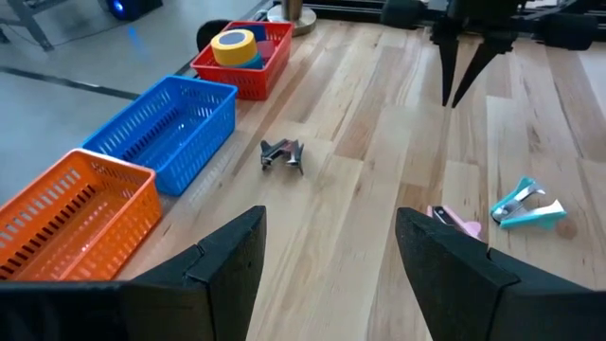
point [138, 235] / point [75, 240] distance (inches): 3
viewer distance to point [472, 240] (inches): 3
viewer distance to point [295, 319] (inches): 10
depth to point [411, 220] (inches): 4
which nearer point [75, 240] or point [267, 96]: point [75, 240]
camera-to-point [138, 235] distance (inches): 12
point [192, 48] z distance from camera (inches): 98
